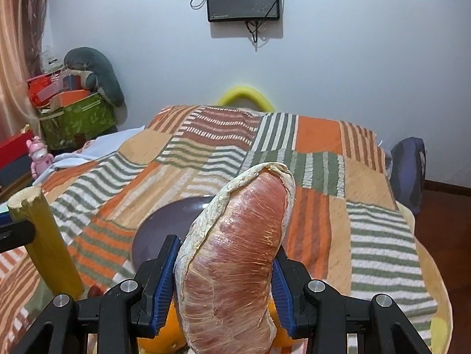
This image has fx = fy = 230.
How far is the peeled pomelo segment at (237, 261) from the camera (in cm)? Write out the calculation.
True size ≈ 4.0 cm
Edges: (178, 253), (272, 266)
Size in pixels = sqrt((272 - 178)^2 + (266 - 253)^2) = 95 px
Depth = focal length * true size / size in pixels = 230 * 4.0 / 95 = 9.7 cm
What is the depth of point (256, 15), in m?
0.962
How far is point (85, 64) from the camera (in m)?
1.261
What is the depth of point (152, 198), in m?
0.401
